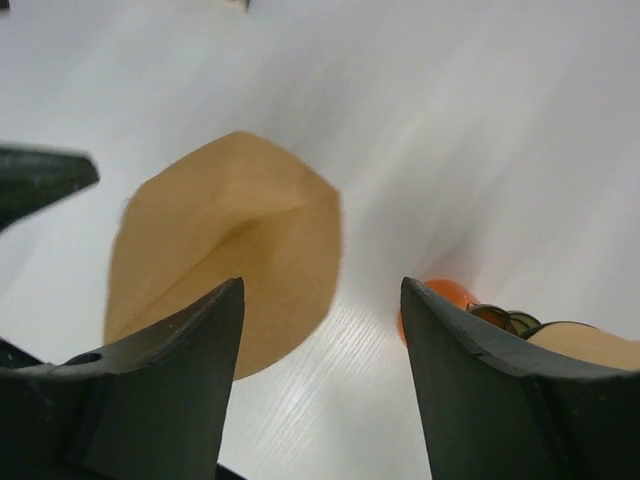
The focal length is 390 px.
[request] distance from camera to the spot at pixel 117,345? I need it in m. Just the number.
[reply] 0.086
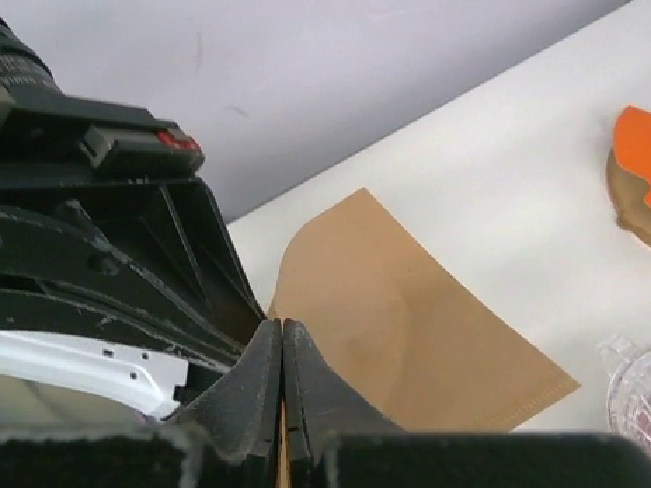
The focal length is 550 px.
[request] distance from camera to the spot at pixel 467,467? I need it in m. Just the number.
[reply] 0.032
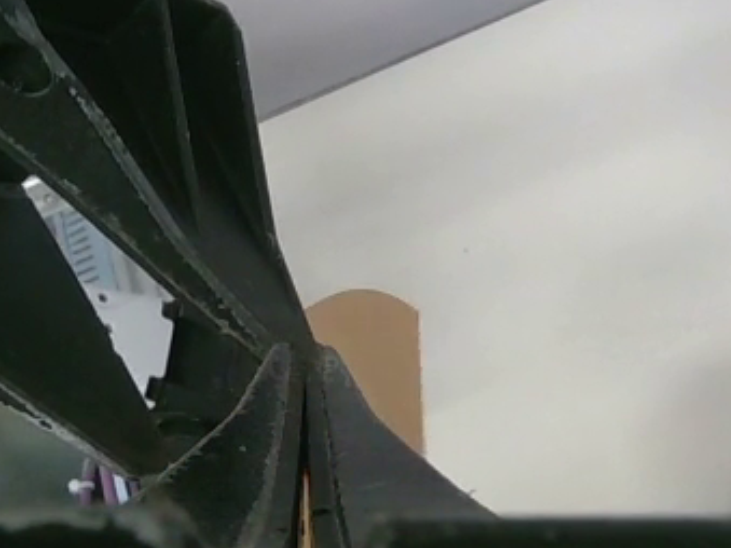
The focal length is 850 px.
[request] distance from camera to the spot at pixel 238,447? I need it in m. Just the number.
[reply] 0.096
